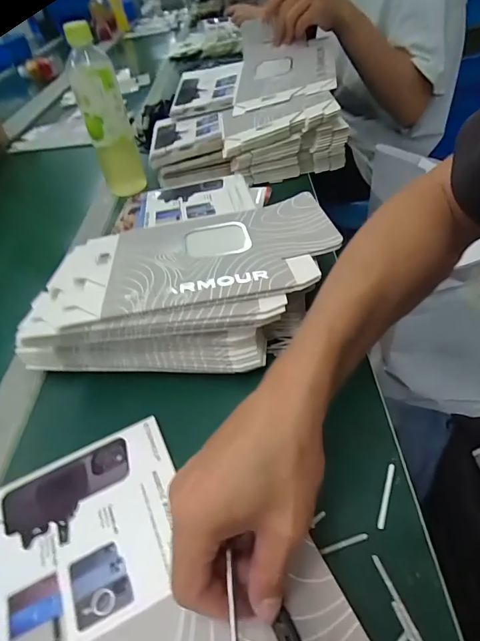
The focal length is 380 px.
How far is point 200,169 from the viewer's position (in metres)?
0.578

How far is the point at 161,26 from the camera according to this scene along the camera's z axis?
1.382 meters

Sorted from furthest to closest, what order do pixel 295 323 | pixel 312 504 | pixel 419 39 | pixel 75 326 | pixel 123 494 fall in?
pixel 419 39, pixel 295 323, pixel 75 326, pixel 123 494, pixel 312 504

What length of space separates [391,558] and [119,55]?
5.574 feet

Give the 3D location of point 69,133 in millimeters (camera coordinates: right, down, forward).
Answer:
(-351, -386, 791)

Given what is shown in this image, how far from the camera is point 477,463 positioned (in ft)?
1.007

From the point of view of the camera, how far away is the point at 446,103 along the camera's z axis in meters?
0.805

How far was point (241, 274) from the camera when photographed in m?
0.336

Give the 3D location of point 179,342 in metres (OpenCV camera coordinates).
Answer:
(-0.053, 0.019, 0.333)

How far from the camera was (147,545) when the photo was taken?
0.248 m

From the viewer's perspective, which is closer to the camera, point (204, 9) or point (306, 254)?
point (306, 254)

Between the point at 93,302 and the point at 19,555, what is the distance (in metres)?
0.184

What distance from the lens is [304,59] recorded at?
2.107 feet

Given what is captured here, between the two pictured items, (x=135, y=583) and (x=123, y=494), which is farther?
(x=123, y=494)

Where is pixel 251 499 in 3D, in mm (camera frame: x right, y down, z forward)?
(5, 88, 189)

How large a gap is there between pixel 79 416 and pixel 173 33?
153.5 cm

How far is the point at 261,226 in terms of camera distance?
41.0cm

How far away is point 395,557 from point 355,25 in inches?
31.59

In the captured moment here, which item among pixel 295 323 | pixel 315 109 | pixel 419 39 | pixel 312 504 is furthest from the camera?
pixel 419 39

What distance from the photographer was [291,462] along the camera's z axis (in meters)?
0.195

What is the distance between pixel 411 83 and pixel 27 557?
3.365 feet

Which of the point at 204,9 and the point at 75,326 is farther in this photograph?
the point at 204,9

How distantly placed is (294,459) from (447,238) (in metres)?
0.205
